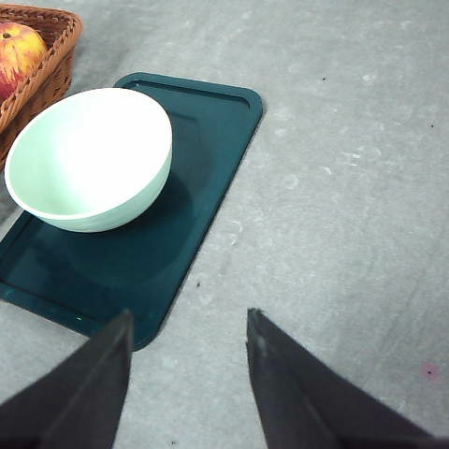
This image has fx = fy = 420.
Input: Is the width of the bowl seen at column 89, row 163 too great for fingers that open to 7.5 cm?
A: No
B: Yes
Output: B
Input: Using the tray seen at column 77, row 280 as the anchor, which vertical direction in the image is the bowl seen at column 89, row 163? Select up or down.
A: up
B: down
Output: A
